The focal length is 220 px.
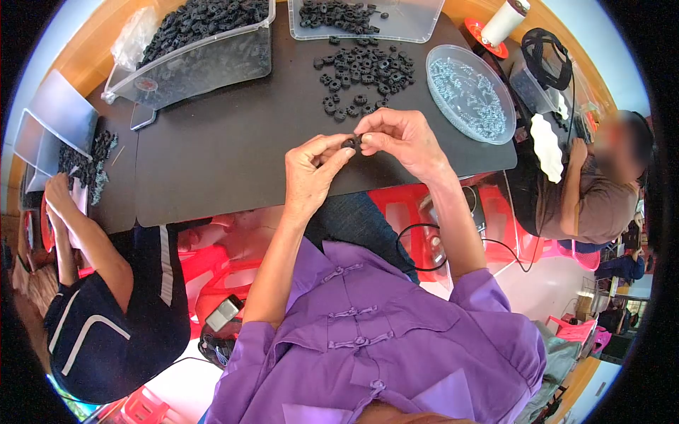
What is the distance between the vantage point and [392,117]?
22.6cm

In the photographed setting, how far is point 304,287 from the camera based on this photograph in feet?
1.370

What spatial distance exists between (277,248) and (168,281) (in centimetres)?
46.4

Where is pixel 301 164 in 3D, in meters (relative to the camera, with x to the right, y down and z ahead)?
(-0.034, -0.044, 0.248)

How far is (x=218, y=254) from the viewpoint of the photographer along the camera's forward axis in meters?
0.980

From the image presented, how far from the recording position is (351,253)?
42.4 cm

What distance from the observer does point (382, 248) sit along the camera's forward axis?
43.1 centimetres

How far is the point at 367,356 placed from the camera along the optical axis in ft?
0.657

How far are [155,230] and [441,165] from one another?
71.8 centimetres

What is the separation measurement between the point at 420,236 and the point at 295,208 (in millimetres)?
475

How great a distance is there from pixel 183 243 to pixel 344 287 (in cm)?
83.2

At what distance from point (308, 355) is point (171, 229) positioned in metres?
0.595

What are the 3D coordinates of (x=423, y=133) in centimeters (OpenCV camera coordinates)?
(10.4, -7.6, 21.7)

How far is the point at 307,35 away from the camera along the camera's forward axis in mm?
332

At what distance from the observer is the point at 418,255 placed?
0.609 meters

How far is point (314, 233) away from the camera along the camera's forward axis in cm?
45.3

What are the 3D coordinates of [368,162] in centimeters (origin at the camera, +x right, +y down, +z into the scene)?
(6.0, -6.1, 33.2)
